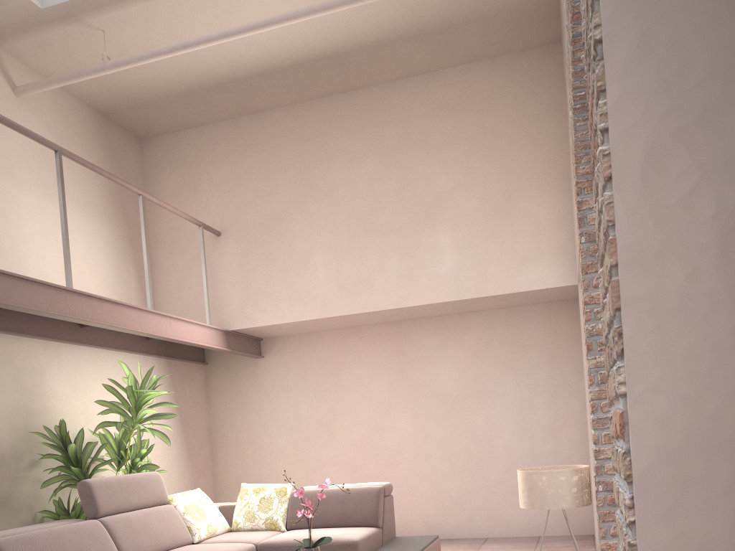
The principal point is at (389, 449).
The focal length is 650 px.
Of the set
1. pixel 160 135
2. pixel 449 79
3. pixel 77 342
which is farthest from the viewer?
pixel 160 135

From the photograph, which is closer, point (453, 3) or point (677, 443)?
point (677, 443)

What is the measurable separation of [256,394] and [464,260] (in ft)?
8.97

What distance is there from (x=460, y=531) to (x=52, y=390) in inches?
152

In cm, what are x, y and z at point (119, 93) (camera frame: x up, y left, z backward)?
(312, 237, -571)

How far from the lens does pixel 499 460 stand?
640 cm

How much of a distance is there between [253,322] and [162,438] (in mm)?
1685

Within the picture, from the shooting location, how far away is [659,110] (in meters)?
1.10

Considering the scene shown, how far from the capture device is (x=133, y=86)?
5.62 m

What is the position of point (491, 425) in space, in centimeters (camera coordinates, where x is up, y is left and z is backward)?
(24, -100, -641)

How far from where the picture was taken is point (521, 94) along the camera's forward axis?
18.2 feet

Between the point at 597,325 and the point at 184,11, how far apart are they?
12.7ft

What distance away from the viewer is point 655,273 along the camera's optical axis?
112 cm

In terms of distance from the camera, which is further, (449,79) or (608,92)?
(449,79)

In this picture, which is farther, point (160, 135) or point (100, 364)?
point (160, 135)

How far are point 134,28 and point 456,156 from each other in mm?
2694

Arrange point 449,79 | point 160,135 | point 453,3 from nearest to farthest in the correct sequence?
point 453,3, point 449,79, point 160,135

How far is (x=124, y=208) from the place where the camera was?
626cm

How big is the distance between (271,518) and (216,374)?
2.61m

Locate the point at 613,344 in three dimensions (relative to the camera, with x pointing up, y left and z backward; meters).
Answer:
(0.19, -0.41, -1.20)

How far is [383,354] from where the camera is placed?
6.68 metres

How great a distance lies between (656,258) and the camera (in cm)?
111

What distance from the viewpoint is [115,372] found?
5.83m
